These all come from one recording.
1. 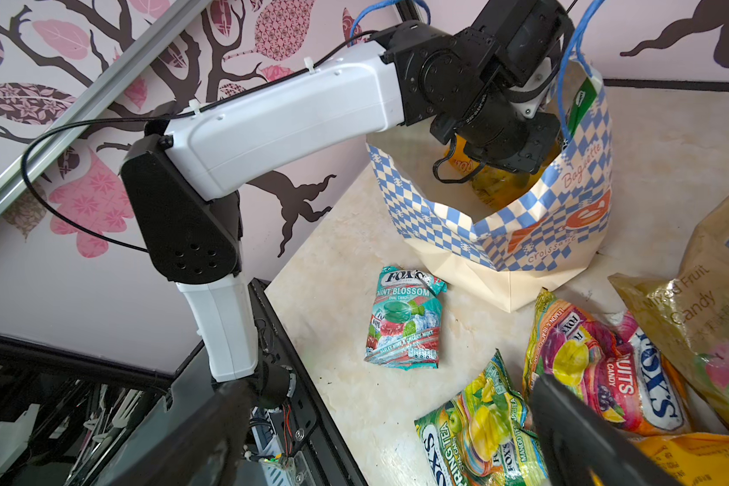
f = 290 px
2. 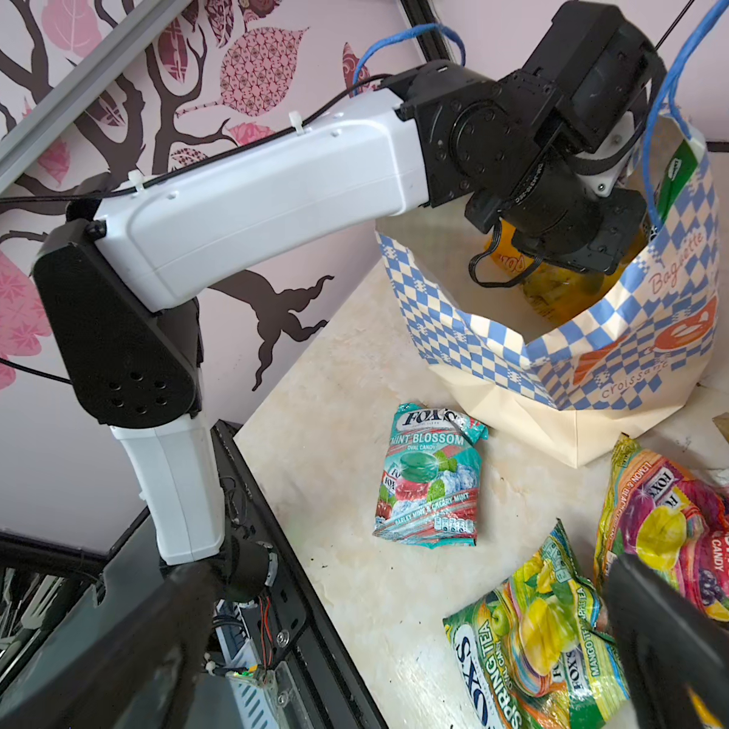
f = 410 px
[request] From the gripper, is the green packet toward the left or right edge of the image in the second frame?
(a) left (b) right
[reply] (b)
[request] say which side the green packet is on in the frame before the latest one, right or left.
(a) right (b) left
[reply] (a)
